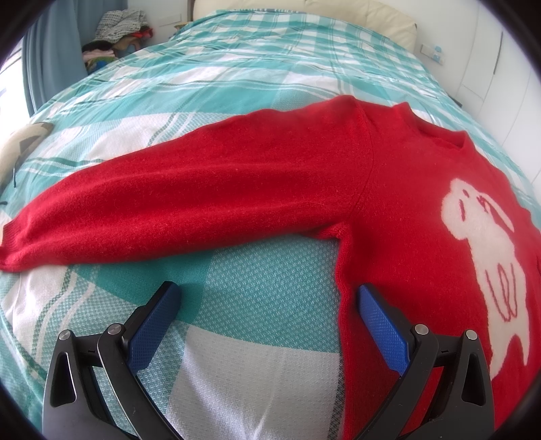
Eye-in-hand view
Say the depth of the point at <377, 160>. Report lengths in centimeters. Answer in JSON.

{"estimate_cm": 14.8}

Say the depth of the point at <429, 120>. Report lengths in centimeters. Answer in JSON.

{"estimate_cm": 23.3}

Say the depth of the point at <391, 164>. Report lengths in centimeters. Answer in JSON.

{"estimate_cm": 14.8}

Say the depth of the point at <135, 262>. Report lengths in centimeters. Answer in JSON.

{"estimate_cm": 9.7}

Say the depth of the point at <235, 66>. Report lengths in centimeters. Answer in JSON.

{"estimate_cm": 27.9}

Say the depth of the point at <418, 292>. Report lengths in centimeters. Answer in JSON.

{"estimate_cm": 8.9}

